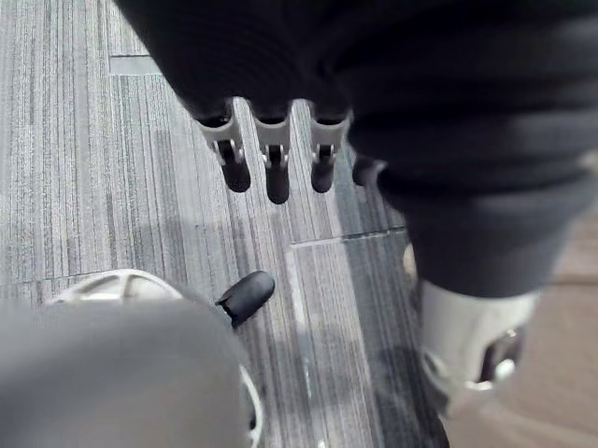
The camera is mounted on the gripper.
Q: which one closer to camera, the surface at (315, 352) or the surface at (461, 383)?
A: the surface at (461, 383)
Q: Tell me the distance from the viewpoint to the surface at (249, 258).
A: approx. 59.4 cm
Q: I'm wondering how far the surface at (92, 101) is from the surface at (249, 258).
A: approx. 46.7 cm
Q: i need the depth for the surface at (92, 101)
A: approx. 59.2 cm
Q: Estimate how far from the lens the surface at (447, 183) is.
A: approx. 5.4 cm
